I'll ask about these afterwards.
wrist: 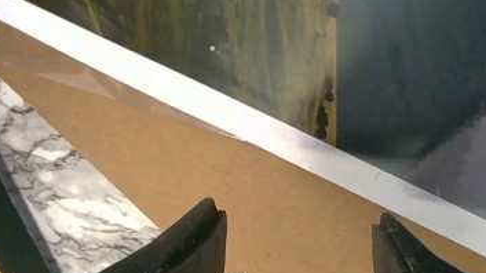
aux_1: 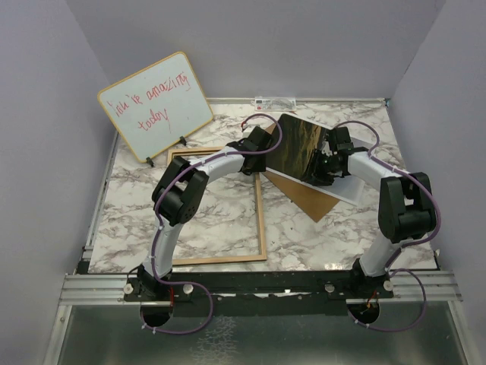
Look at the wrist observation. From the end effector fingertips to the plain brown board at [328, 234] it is 3.5 cm.
